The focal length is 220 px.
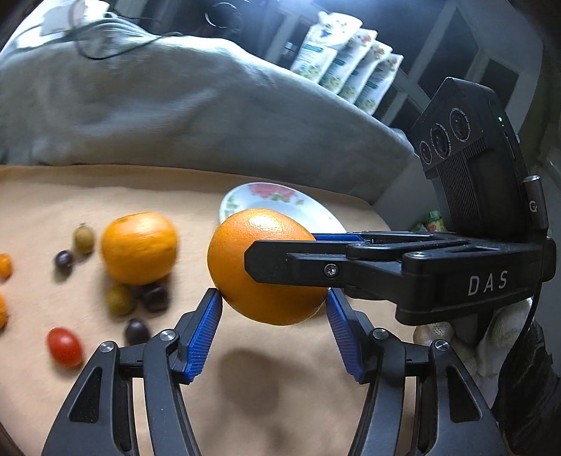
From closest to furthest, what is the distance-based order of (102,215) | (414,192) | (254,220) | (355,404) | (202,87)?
(254,220) < (355,404) < (102,215) < (202,87) < (414,192)

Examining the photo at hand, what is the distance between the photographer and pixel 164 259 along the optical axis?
0.487ft

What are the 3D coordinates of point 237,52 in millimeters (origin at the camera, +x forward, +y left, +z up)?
(205, 51, 220)

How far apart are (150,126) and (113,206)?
0.339 ft

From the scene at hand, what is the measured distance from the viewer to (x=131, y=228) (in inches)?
5.26

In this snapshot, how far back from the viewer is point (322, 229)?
1.041ft

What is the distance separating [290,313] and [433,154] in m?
0.134

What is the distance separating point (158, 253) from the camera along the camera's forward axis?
0.142m

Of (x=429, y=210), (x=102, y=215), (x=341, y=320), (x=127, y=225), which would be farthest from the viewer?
(x=429, y=210)

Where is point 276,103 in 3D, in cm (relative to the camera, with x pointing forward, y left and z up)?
(26.0, 0.4, 16.6)

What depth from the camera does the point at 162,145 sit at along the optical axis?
231 mm

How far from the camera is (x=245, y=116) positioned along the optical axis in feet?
0.838

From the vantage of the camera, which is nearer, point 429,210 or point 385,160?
point 385,160

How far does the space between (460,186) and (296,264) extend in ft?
0.346

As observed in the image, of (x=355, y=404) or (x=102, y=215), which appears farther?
(x=102, y=215)

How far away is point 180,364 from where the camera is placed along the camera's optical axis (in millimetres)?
61

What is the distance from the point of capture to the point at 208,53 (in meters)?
0.188

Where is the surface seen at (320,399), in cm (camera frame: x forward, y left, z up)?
(15.0, -3.7, -15.2)

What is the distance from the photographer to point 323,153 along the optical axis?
35.8 centimetres

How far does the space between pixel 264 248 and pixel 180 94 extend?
0.227 metres

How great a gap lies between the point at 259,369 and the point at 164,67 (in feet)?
1.064

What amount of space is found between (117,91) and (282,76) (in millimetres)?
209

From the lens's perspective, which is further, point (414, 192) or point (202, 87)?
point (414, 192)
